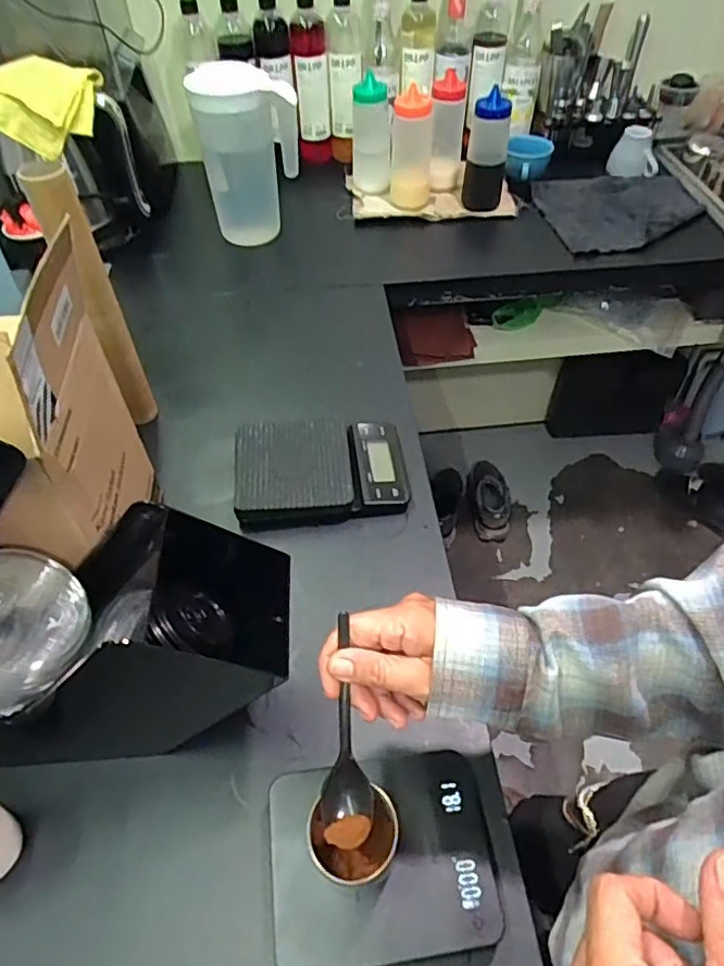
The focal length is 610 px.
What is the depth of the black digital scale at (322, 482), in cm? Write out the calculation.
Endpoints: (233, 482), (405, 465)
Actual size ≈ 19.9 cm
Size in pixels = sqrt((405 - 233)^2 + (482 - 465)^2) = 173 px
Depth = focal length * actual size / size in pixels = 610 * 19.9 / 173 = 70.2 cm
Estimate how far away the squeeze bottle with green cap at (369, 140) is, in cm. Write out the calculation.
Endpoints: (371, 71), (371, 195)
Actual size ≈ 22.3 cm
Size in pixels = 195 - 71 = 124 px
Depth = focal length * actual size / size in pixels = 610 * 22.3 / 124 = 109.7 cm
